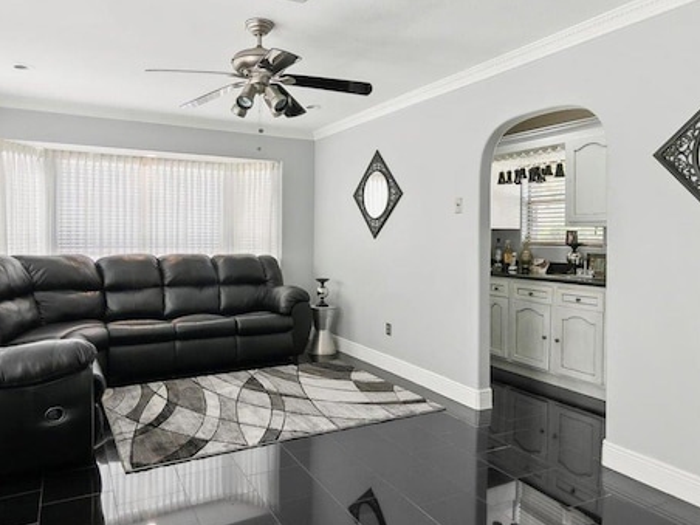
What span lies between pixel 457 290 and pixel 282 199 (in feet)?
9.31

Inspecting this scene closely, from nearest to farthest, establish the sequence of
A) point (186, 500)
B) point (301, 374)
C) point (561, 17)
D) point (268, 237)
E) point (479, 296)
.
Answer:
1. point (186, 500)
2. point (561, 17)
3. point (479, 296)
4. point (301, 374)
5. point (268, 237)

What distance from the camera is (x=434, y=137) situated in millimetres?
4391

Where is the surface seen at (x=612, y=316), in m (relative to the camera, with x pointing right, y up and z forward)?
(1.53, -0.31, 3.09)

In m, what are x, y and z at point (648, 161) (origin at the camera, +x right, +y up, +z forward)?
(1.63, 0.56, 2.86)

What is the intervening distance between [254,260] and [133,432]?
2.61 meters

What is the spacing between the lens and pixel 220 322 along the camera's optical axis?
189 inches

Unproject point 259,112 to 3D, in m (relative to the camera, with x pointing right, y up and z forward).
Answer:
(-0.97, 1.61, 5.30)

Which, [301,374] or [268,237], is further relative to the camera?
[268,237]

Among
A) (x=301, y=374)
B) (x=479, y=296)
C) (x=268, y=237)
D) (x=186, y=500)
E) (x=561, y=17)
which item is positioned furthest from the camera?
(x=268, y=237)

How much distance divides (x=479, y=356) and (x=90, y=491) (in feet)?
9.14

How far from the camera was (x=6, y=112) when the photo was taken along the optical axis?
4732mm

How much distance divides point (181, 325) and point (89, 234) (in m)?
1.71

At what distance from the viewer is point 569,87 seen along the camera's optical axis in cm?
327

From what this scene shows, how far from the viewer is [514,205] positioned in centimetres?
575

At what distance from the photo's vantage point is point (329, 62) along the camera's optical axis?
3.76 meters

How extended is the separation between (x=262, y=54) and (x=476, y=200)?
1.98 meters

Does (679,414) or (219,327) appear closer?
(679,414)

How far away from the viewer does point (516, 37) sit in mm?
3313

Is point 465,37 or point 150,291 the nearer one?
point 465,37

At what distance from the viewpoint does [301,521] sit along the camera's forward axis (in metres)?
2.42

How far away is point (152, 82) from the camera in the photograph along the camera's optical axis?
4.22 m

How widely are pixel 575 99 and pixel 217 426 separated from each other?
317 cm
